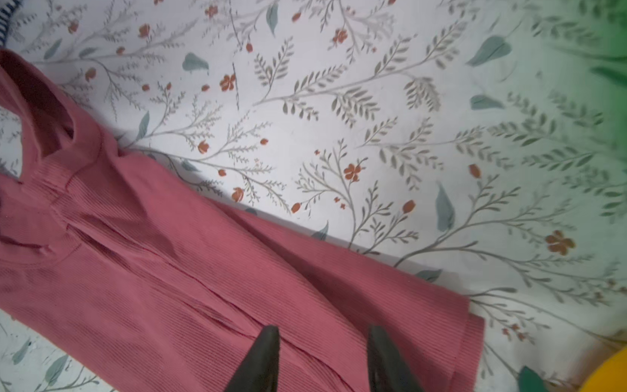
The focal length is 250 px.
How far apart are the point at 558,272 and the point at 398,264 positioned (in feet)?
0.313

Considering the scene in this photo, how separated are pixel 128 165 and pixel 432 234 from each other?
10.23 inches

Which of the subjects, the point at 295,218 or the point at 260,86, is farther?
the point at 260,86

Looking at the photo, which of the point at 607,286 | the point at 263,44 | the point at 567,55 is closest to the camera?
the point at 607,286

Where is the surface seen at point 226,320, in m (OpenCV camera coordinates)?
(-0.064, 0.085, 0.188)

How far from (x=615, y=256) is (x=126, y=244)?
333 millimetres

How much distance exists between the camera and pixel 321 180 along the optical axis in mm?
200

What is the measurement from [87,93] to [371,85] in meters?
0.303

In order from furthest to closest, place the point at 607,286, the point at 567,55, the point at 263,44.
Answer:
the point at 263,44, the point at 567,55, the point at 607,286

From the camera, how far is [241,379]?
0.225ft

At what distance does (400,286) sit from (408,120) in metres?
0.114

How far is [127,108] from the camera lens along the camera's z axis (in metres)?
0.265

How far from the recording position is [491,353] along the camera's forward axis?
0.499 ft

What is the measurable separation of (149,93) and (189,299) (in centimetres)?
19.4

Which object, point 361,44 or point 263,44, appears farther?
point 263,44

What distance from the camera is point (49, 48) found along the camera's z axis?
313mm

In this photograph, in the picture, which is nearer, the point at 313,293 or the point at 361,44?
the point at 313,293

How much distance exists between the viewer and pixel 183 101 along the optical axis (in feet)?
0.817

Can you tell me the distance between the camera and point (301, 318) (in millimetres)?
167

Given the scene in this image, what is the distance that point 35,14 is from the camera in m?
0.332

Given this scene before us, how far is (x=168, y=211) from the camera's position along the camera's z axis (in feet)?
0.706

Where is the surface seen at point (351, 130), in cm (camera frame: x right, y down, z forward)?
(3.1, -4.9, 20.2)

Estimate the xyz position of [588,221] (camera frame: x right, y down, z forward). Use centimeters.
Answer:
(17.3, 1.5, 15.2)
